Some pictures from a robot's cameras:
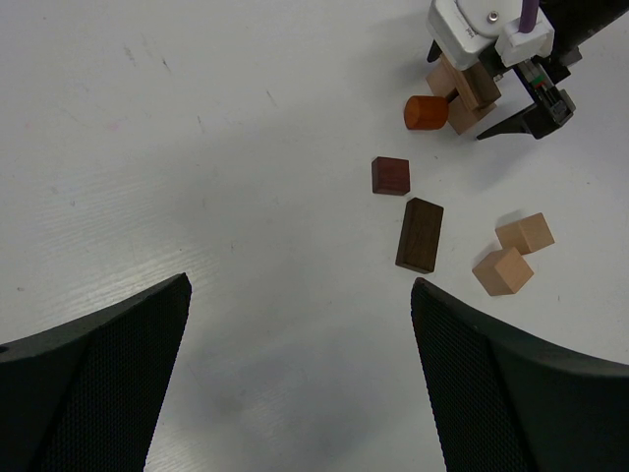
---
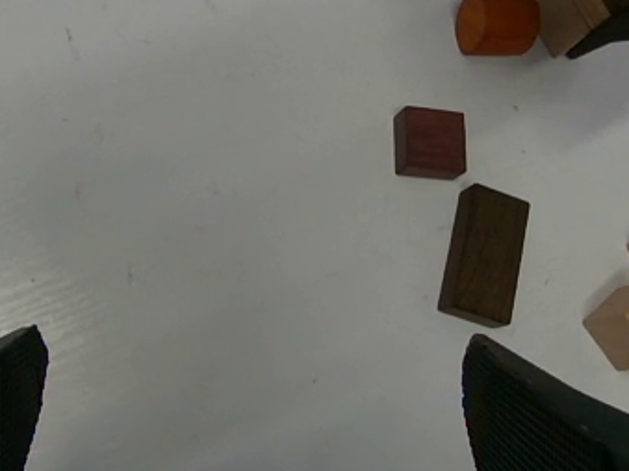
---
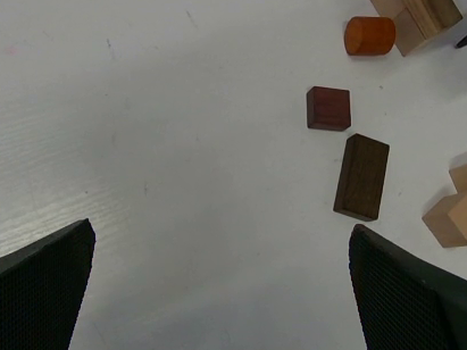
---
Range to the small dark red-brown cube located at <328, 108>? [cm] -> 32.9 centimetres
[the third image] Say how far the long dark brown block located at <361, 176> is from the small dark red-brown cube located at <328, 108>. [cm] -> 5.6 centimetres
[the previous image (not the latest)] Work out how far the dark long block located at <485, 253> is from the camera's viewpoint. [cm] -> 32.1 centimetres
